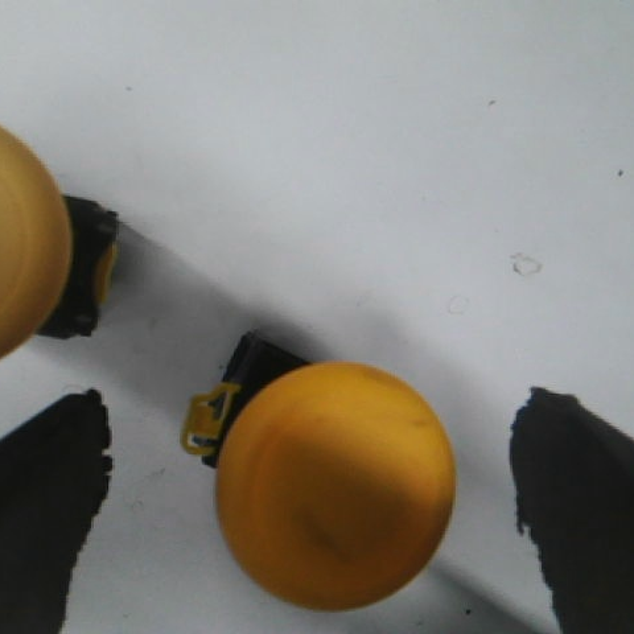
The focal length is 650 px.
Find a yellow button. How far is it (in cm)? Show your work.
Pixel: (337, 484)
Opposite edges: (215, 486), (455, 486)
Apparent span = 455 - 215 = 240 px
Real span ≈ 3.8 cm
Depth = focal length * real span / apparent span = 650 * 3.8 / 240 = 10.3 cm
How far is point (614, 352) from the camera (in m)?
0.193
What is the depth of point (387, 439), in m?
0.102
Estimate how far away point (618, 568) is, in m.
0.091
